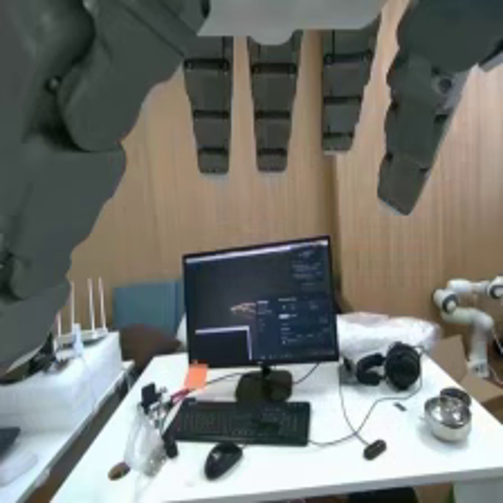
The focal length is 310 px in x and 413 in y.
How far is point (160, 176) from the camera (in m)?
2.813
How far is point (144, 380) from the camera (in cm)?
129.0
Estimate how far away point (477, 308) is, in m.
2.682
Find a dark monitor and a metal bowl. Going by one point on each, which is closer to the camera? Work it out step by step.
Dark monitor: pixel (266, 306), depth ~ 109.1 cm
Metal bowl: pixel (447, 418), depth ~ 79.8 cm
Depths: 79.8 < 109.1
Answer: metal bowl
